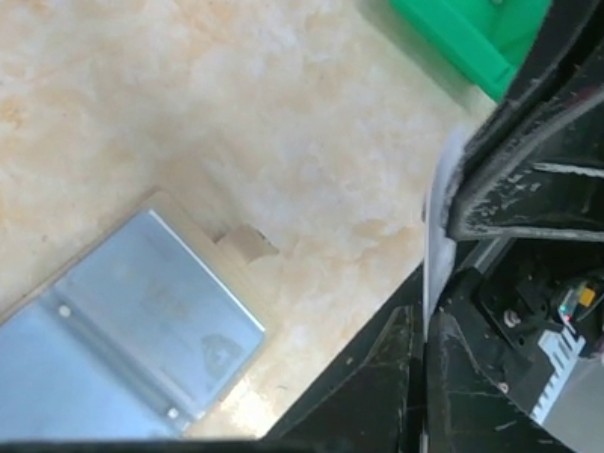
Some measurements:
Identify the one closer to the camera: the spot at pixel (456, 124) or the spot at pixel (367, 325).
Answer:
The spot at pixel (367, 325), by the look of it.
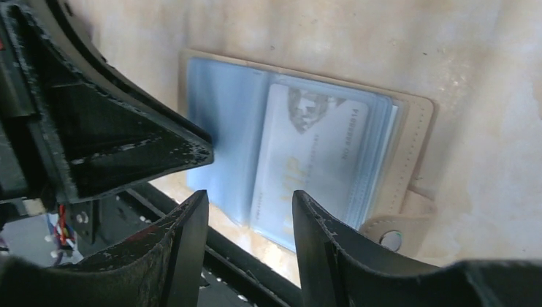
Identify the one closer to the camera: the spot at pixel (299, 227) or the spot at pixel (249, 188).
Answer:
The spot at pixel (299, 227), by the look of it.
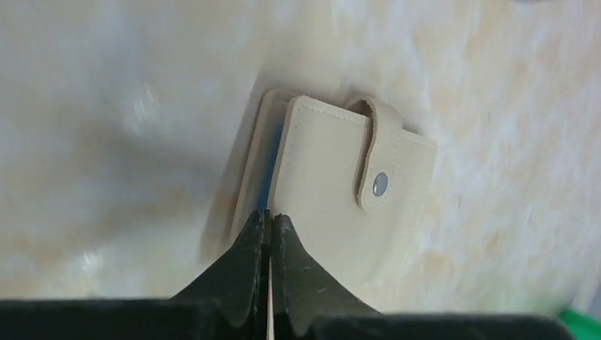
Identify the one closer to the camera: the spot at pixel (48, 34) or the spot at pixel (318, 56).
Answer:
The spot at pixel (48, 34), by the look of it.
